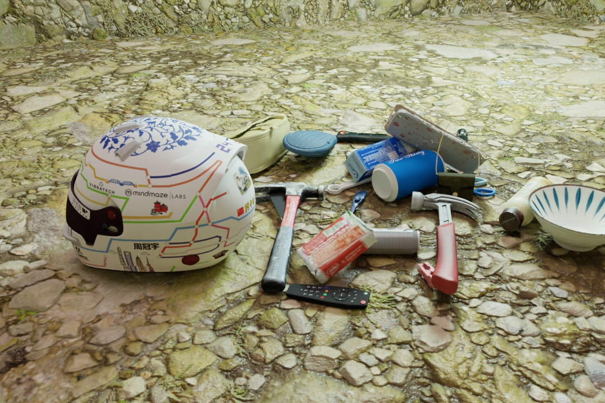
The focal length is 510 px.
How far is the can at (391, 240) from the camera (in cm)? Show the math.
Edge pixels: (365, 250), (418, 251)
Actual size parallel to the image plane ≈ 8.8 cm
Size in pixels = √((418 - 365)² + (251 - 250)²) = 53 px
Distance from the camera = focal length × actual size / size in pixels = 510 × 8.8 / 53 = 84.7 cm
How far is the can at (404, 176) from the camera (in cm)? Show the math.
Edge pixels: (373, 187), (443, 161)
Actual size parallel to the image plane ≈ 15.4 cm
Size in pixels = √((443 - 373)² + (187 - 161)²) = 75 px
Distance from the camera = focal length × actual size / size in pixels = 510 × 15.4 / 75 = 104.7 cm
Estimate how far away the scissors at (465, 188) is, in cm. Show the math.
Edge pixels: (437, 179), (495, 192)
Actual size parallel to the image plane ≈ 12.6 cm
Size in pixels = √((495 - 437)² + (192 - 179)²) = 59 px
Distance from the camera = focal length × actual size / size in pixels = 510 × 12.6 / 59 = 108.9 cm
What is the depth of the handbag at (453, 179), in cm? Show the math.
Edge pixels: (461, 128), (454, 195)
Actual size parallel to the image plane ≈ 13.1 cm
Size in pixels = √((461 - 454)² + (195 - 128)²) = 67 px
Distance from the camera = focal length × actual size / size in pixels = 510 × 13.1 / 67 = 99.7 cm
